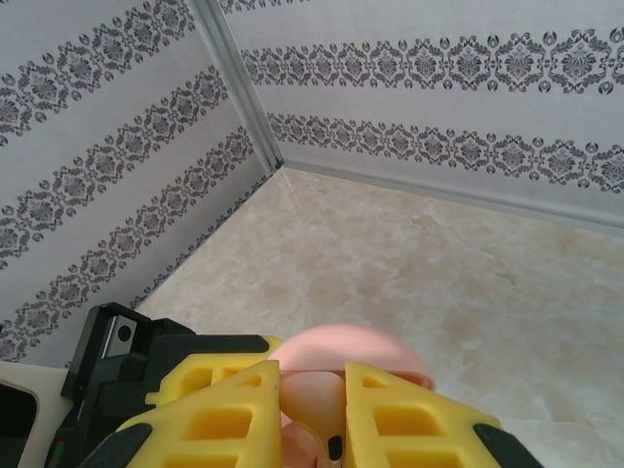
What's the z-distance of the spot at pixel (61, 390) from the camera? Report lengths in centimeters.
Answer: About 13.0 centimeters.
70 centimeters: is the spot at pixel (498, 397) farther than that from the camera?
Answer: Nope.
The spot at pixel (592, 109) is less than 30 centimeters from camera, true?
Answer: Nope.
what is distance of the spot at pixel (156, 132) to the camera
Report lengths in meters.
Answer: About 0.683 meters.
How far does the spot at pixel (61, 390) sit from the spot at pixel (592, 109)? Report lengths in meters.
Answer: About 0.549 meters.
